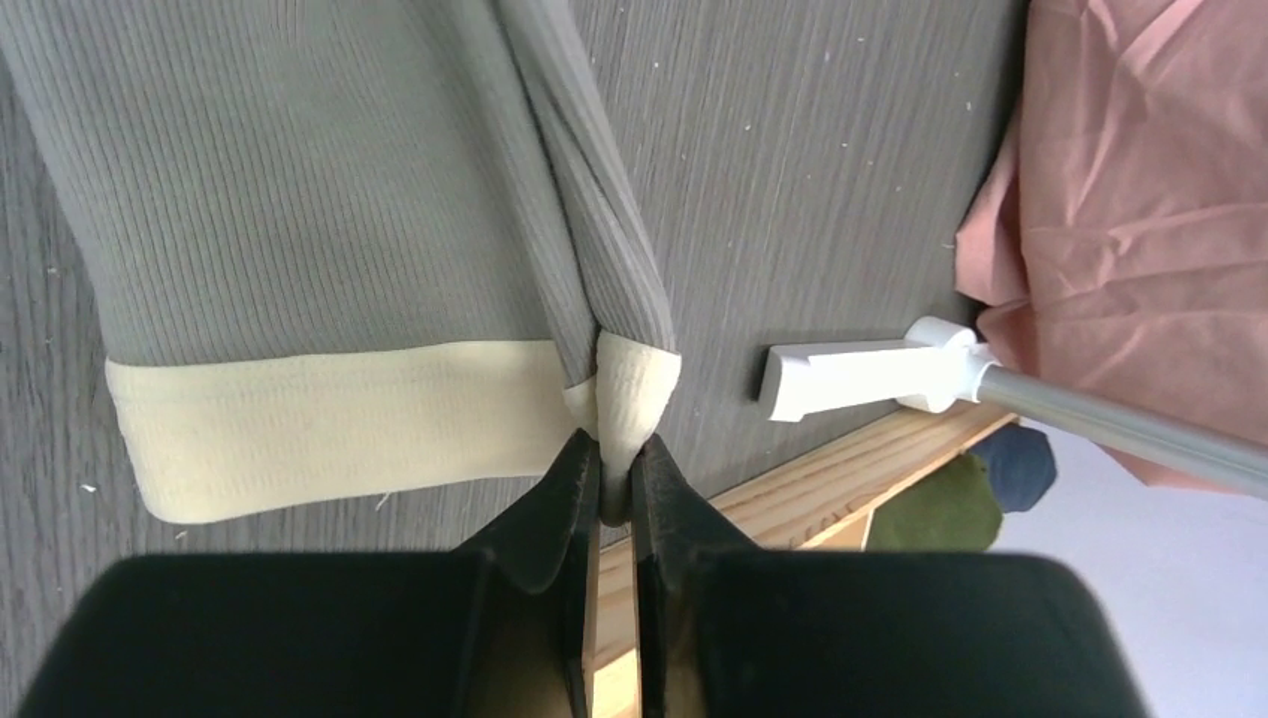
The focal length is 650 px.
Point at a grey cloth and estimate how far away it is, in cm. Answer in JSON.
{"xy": [337, 171], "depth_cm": 15.0}
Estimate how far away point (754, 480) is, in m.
0.327
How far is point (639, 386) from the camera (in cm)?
12.8
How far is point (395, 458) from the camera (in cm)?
17.3
